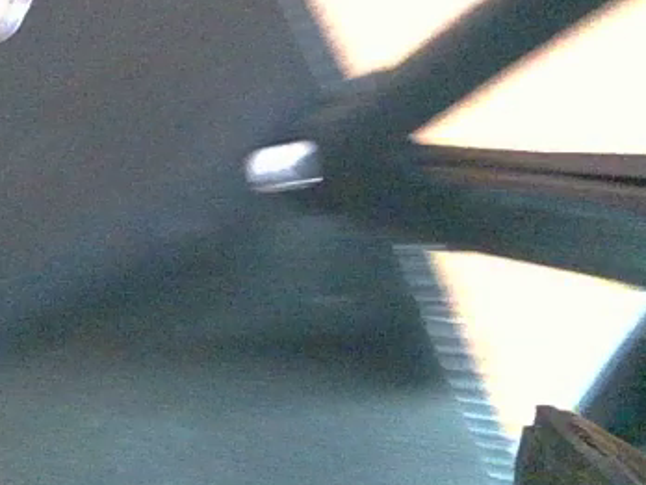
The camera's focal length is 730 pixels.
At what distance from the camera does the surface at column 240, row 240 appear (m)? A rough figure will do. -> approximately 0.12m
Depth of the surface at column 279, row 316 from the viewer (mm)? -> approximately 120mm
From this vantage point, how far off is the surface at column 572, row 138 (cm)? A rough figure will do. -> approximately 32cm
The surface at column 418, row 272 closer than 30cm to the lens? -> yes
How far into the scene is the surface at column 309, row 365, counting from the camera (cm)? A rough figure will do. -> approximately 12cm
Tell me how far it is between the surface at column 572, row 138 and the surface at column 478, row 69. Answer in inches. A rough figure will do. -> approximately 10in
